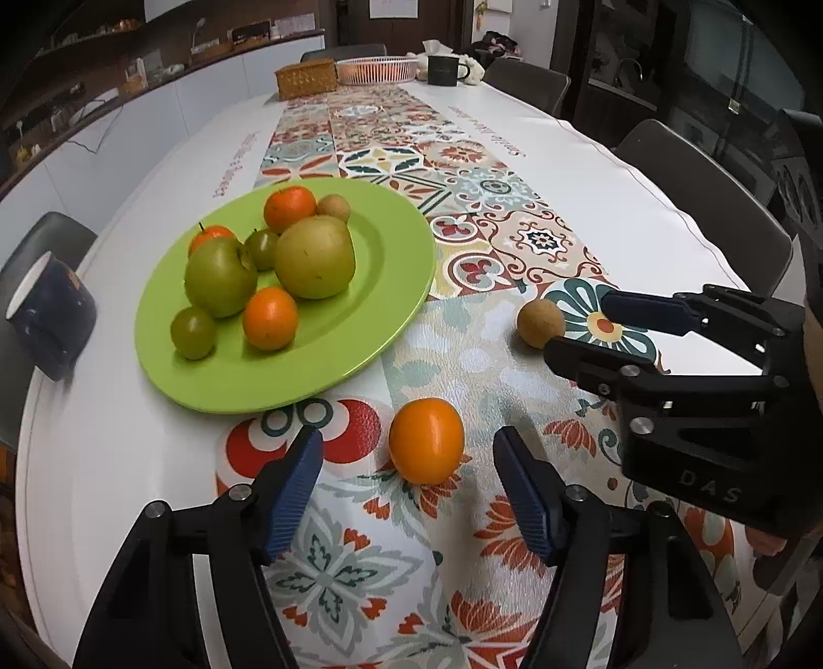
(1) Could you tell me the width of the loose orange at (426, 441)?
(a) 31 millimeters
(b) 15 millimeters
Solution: (a) 31 millimeters
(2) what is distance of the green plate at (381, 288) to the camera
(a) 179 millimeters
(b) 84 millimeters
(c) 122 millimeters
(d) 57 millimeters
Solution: (a) 179 millimeters
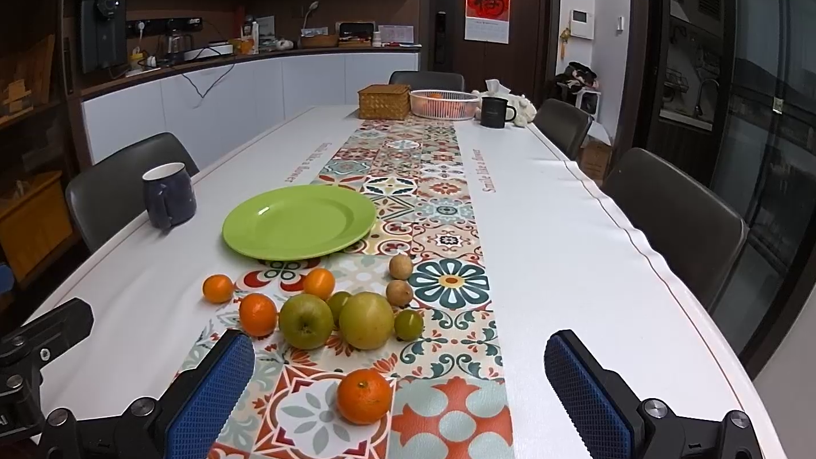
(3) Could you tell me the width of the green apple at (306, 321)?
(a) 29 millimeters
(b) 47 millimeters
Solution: (b) 47 millimeters
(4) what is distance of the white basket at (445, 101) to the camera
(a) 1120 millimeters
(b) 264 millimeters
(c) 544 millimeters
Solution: (a) 1120 millimeters
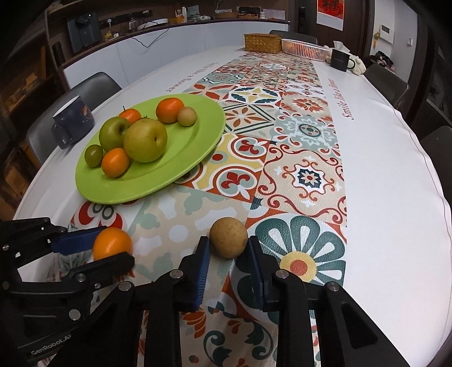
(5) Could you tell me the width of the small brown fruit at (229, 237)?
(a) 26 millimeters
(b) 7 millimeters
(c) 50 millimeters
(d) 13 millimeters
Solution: (a) 26 millimeters
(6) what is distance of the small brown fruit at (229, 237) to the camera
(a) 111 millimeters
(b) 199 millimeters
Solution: (a) 111 millimeters
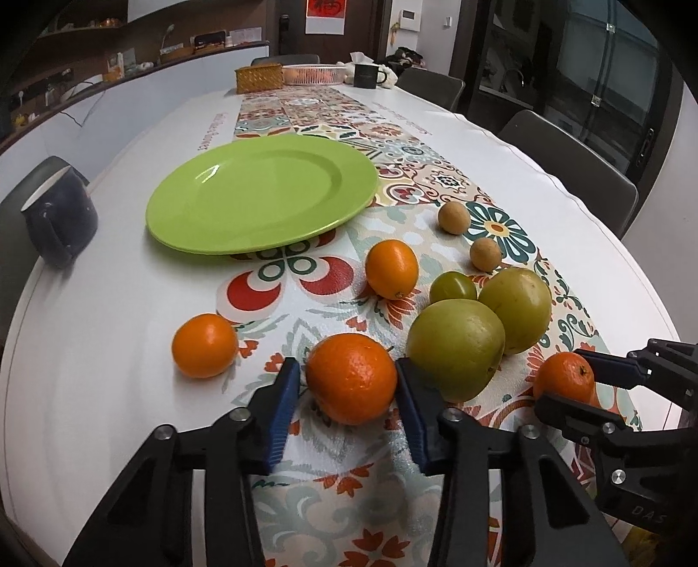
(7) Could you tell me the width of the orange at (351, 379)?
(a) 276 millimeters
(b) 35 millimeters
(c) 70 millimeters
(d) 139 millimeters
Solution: (b) 35 millimeters
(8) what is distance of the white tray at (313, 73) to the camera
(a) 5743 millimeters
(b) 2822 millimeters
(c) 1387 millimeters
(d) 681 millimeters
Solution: (d) 681 millimeters
